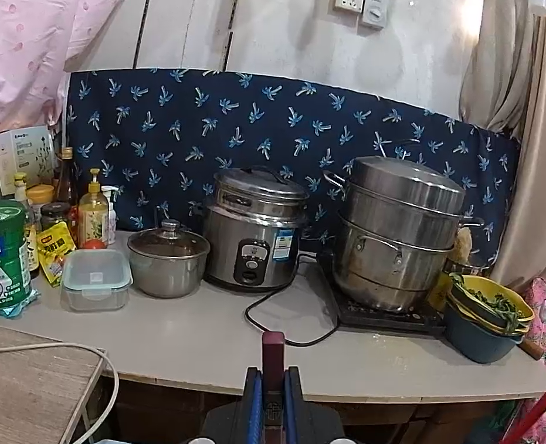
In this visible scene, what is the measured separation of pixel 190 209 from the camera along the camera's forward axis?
3.561 feet

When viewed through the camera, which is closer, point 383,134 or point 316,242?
point 383,134

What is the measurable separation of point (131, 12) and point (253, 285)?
950 mm

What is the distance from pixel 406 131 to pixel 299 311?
2.080 feet

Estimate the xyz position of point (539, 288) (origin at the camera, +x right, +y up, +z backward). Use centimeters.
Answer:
(91.2, -18.4, -97.4)

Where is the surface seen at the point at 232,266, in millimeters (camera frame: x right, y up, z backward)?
(-92, -100, -812)

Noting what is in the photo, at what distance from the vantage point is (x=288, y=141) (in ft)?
3.34

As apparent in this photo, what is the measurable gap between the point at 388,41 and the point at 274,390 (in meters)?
1.23

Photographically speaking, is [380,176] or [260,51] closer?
[380,176]

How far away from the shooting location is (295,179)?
1056 mm

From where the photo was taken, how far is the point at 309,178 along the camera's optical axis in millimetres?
1056

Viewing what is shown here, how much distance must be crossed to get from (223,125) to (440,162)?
2.214 feet

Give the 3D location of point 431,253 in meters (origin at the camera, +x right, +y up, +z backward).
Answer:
(0.347, -0.060, -0.734)

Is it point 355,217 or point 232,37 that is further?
point 232,37

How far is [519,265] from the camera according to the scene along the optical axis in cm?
100.6

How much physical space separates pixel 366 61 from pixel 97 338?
108.7 cm

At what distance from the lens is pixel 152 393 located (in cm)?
65.5

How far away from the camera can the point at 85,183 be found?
943 mm

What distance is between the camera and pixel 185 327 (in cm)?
66.8

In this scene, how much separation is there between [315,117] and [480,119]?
600mm

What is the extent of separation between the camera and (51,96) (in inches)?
33.13
